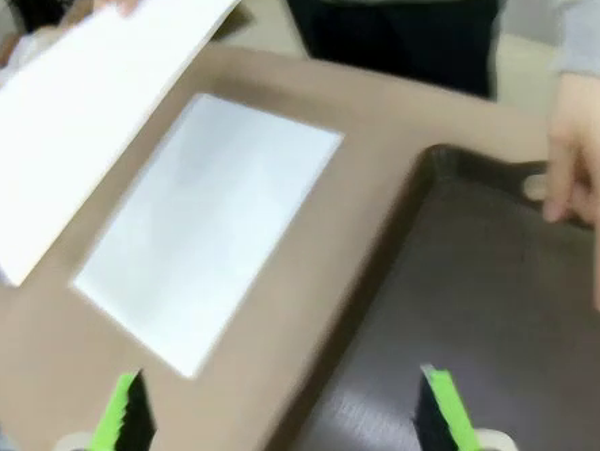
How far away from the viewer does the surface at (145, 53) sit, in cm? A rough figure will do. ~40 cm
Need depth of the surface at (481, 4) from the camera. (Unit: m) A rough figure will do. ~0.62 m
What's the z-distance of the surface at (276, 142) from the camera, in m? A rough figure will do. ~0.54 m
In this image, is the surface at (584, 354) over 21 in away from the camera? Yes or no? no
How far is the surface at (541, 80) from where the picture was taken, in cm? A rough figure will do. ~151 cm
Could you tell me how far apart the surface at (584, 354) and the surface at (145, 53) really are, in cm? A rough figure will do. ~45 cm
